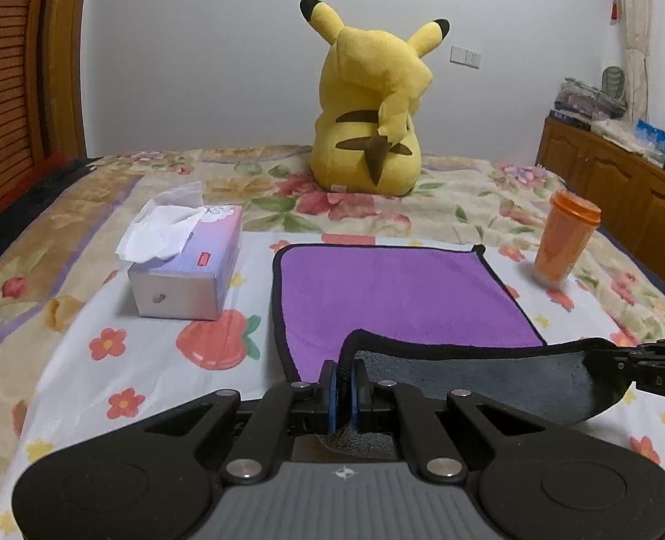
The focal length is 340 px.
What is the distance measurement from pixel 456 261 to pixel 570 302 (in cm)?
19.2

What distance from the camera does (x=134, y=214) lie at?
0.53 metres

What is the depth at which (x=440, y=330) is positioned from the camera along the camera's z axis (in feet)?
1.10

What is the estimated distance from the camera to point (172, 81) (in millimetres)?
1356

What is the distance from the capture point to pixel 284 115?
1.54 meters

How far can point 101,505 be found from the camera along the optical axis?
0.124 feet

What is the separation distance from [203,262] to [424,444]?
0.28 metres

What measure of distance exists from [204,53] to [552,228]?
1.63 m

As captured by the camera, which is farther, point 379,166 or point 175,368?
point 379,166

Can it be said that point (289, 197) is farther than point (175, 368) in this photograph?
Yes

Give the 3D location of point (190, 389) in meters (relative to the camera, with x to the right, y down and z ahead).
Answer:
(-0.117, 0.096, 0.248)

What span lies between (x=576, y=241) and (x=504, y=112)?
1600 mm

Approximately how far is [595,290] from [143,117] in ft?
6.32

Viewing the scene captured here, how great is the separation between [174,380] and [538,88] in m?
2.13

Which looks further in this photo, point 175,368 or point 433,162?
point 433,162

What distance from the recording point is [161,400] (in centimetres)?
23.4

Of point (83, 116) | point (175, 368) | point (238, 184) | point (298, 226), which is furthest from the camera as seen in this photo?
point (83, 116)

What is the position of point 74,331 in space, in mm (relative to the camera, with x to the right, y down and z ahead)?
(-272, 59, 276)

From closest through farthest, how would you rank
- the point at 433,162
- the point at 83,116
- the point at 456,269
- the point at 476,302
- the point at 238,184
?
the point at 476,302 → the point at 456,269 → the point at 238,184 → the point at 433,162 → the point at 83,116

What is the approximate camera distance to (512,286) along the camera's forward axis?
427mm

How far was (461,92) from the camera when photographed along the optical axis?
152.5cm

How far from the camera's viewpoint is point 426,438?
6.7 cm

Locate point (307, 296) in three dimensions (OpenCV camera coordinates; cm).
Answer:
(-2.7, 2.9, 36.2)
